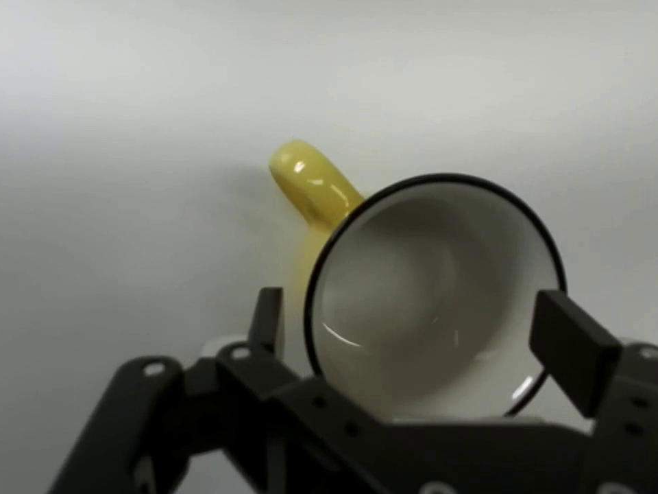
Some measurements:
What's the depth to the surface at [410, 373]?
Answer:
24.2 cm
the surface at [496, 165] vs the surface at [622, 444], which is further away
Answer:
The surface at [496, 165]
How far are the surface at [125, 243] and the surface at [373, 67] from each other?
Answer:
14.7 cm
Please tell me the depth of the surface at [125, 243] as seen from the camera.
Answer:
23.4 cm
